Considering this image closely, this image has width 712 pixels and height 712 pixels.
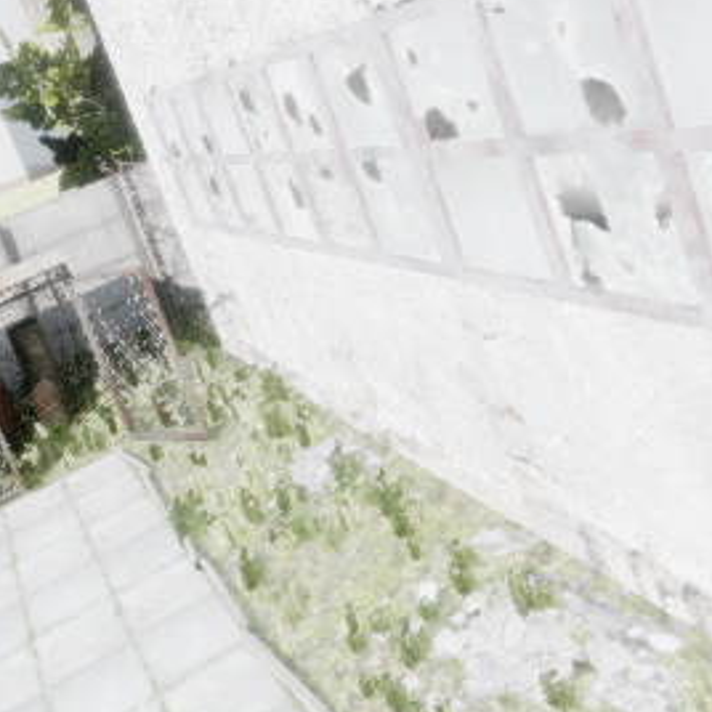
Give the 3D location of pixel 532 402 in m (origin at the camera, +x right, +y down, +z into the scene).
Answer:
(1.45, 0.31, 7.93)

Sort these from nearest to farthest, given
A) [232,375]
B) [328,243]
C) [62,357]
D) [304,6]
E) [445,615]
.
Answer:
[304,6] → [445,615] → [328,243] → [232,375] → [62,357]

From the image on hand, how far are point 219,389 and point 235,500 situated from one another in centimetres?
323

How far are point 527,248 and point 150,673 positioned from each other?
10465 millimetres

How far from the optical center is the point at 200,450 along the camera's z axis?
12500mm

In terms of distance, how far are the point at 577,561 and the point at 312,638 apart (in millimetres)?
2523

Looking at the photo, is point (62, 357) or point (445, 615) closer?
point (445, 615)

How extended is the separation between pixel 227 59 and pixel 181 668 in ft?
22.1

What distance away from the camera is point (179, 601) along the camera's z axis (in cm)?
979

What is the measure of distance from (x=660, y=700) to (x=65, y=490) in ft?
29.7

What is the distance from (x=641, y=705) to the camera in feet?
23.2

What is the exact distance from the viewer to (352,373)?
37.3ft

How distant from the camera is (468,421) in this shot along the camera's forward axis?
9.17 meters

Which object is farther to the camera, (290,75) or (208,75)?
(290,75)

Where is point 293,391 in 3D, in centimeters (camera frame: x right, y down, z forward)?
(-101, 45, 1316)

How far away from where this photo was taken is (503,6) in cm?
1820

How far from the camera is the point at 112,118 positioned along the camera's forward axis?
20293 millimetres

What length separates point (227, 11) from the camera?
30.6ft

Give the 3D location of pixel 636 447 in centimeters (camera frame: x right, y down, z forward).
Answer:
(199, 58, 700)

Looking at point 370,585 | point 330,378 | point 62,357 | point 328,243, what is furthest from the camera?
point 62,357

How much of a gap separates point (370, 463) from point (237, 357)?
567 centimetres

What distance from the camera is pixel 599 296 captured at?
6.49 m

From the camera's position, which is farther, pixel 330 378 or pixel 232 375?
pixel 232 375
